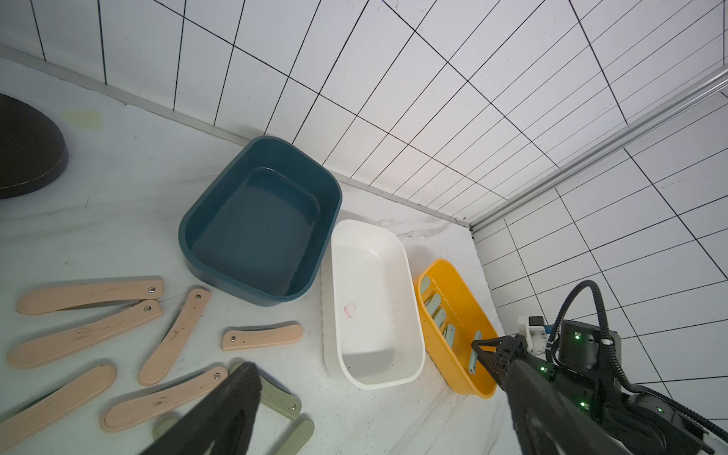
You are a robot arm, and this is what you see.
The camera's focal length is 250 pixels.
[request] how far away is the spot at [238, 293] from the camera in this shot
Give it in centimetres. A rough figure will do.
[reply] 31 centimetres, roughly.
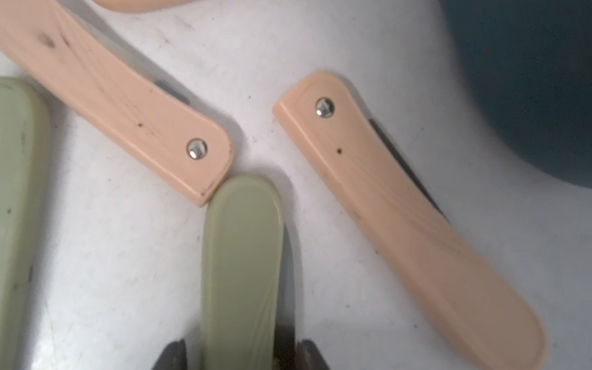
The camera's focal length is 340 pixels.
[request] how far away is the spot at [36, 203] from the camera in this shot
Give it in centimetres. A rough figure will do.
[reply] 8 centimetres, roughly.
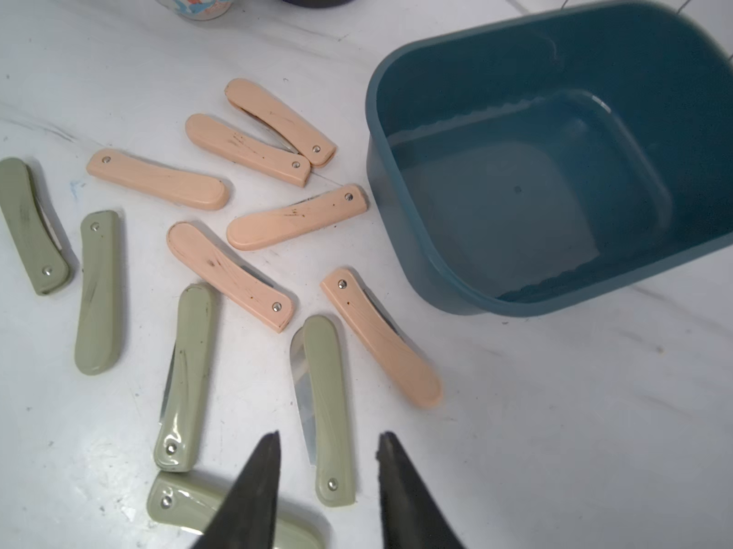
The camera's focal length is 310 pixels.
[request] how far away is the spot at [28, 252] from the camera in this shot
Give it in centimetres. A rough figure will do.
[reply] 17 centimetres, roughly.
